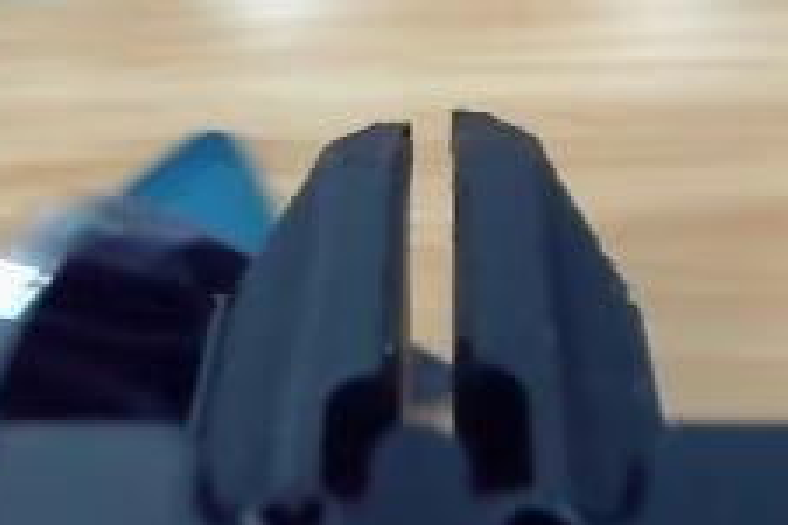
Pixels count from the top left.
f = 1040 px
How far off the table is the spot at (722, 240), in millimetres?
about 0 mm
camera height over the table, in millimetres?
about 415 mm
